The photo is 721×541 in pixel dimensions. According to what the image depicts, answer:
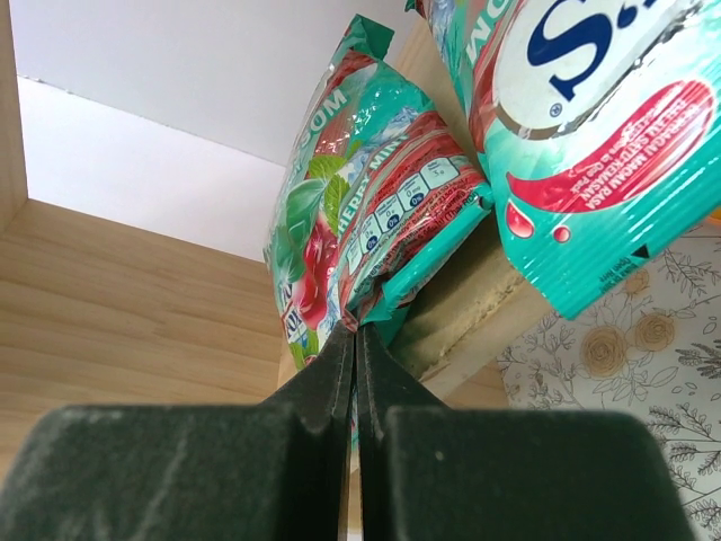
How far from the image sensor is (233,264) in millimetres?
365

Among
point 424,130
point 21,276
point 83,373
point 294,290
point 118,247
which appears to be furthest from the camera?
point 118,247

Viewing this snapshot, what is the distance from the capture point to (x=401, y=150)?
13.4 cm

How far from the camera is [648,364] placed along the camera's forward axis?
291 mm

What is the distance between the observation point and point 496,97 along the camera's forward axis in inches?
3.87

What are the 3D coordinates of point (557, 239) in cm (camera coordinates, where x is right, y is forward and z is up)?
(3.9, 8.7, 0.7)

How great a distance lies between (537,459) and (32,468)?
3.6 centimetres

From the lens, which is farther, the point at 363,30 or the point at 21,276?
the point at 21,276

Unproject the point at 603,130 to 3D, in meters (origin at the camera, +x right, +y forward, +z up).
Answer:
(0.043, 0.078, 0.026)

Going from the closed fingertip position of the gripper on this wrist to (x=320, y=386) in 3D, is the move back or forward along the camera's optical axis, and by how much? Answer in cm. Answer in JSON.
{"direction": "back", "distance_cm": 5.9}

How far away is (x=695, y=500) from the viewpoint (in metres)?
0.247

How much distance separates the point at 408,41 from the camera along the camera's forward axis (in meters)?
0.243

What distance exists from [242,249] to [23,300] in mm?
277

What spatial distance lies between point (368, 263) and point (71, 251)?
0.277 m

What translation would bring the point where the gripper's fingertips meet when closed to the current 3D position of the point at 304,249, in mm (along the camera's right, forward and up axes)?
(-20, 23, 29)

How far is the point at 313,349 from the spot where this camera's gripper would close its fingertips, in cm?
2.4

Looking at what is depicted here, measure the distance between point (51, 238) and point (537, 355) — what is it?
391 millimetres

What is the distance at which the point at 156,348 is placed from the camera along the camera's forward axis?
0.951 feet

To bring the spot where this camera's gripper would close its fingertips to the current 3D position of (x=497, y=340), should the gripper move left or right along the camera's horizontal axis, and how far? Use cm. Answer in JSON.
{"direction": "right", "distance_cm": 3.9}

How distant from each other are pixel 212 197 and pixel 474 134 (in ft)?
1.605

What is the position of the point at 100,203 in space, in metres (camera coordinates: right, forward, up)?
(-0.289, 0.487, 0.080)

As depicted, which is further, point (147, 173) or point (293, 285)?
point (147, 173)

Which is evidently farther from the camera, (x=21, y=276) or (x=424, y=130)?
(x=21, y=276)

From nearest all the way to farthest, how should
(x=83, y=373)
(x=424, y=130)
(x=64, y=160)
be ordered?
(x=424, y=130), (x=83, y=373), (x=64, y=160)

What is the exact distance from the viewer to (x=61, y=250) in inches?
12.06

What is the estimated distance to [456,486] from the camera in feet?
0.099

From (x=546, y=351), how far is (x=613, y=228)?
32.5 centimetres
